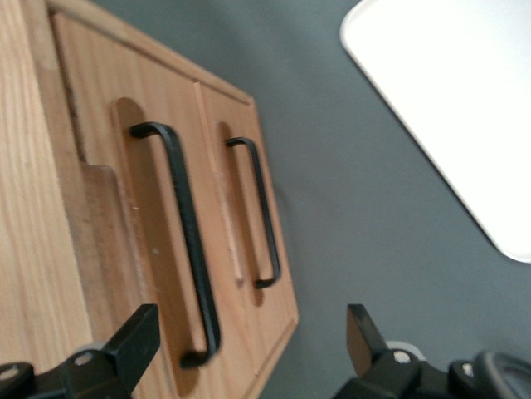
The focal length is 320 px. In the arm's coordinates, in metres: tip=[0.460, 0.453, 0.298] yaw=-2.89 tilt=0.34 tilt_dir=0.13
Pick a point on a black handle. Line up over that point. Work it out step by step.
Black handle: pixel (194, 359)
Spot straight below the gripper: (337, 217)
Error right in the image: about -0.060 m
Error up in the image: about -0.061 m
Image right, in the arm's axes = (cos(yaw), sin(yaw)) = (cos(-2.89), sin(-2.89)) = (-0.969, -0.249)
Image up, in the arm's axes = (-sin(yaw), cos(yaw)) = (0.249, -0.969)
Move = error right * image right + error up * image up = -0.060 * (-0.969, -0.249) + (-0.061) * (0.249, -0.969) = (0.043, 0.074) m
Target = tip + move = (0.460, 0.453) + (0.043, 0.074) = (0.503, 0.527) m
Length of the move = sqrt(0.043^2 + 0.074^2) = 0.086 m
Lined up already (within 0.02 m)? 0.086 >= 0.02, so no
